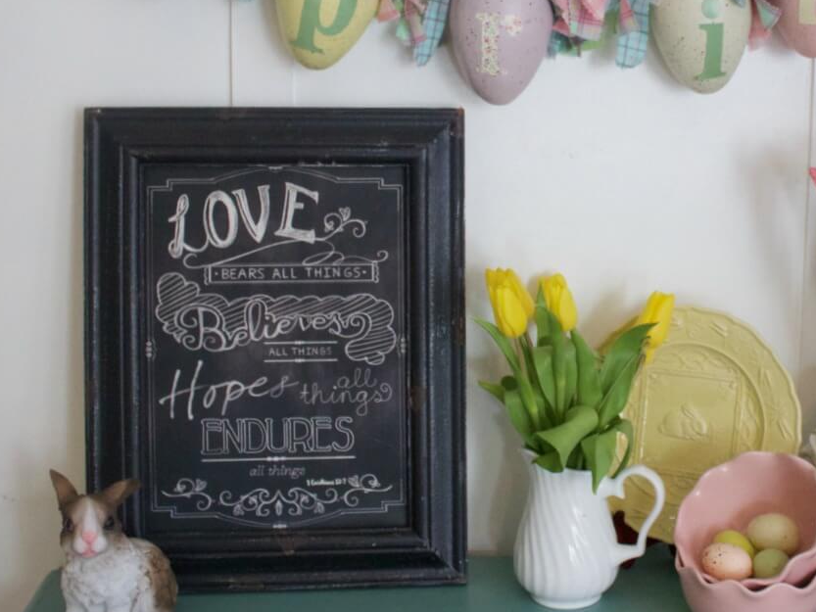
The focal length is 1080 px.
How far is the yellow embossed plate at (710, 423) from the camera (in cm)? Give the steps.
Opposite edges: (672, 314), (672, 542)
Actual size ≈ 23.3 cm
Size in pixels = 542 - 314 = 228 px
Depth = focal length * actual size / size in pixels = 1080 * 23.3 / 228 = 110.4 cm
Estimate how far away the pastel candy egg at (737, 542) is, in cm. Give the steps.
Opposite edges: (715, 535), (755, 550)
Actual size ≈ 3.9 cm
Size in pixels = sqrt((755 - 715)^2 + (550 - 535)^2) = 43 px
Depth = focal length * actual size / size in pixels = 1080 * 3.9 / 43 = 98.0 cm
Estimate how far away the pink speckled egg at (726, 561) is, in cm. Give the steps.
Opposite edges: (700, 561), (752, 561)
Actual size ≈ 4.5 cm
Size in pixels = 752 - 700 = 52 px
Depth = focal length * actual size / size in pixels = 1080 * 4.5 / 52 = 93.5 cm
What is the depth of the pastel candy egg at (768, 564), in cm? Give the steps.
Opposite edges: (752, 560), (788, 560)
Actual size ≈ 3.2 cm
Size in pixels = 788 - 752 = 36 px
Depth = focal length * actual size / size in pixels = 1080 * 3.2 / 36 = 96.0 cm
